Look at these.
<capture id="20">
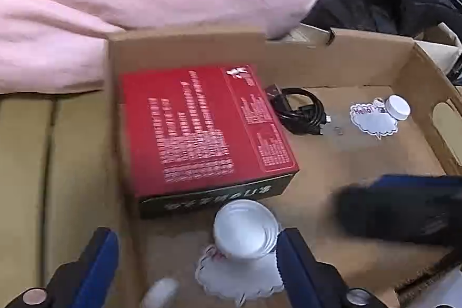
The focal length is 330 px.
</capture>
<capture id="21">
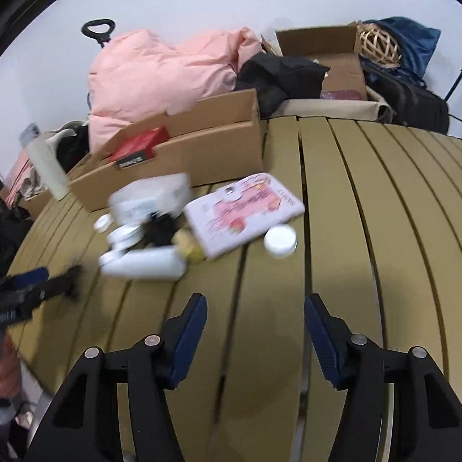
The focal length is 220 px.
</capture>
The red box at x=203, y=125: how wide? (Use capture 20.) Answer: around 0.102 m
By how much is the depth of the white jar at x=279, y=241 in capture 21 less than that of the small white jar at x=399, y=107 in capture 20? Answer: 0.097 m
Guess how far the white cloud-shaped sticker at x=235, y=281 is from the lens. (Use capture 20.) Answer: around 0.188 m
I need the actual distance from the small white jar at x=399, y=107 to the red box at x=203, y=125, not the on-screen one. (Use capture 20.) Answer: around 0.222 m
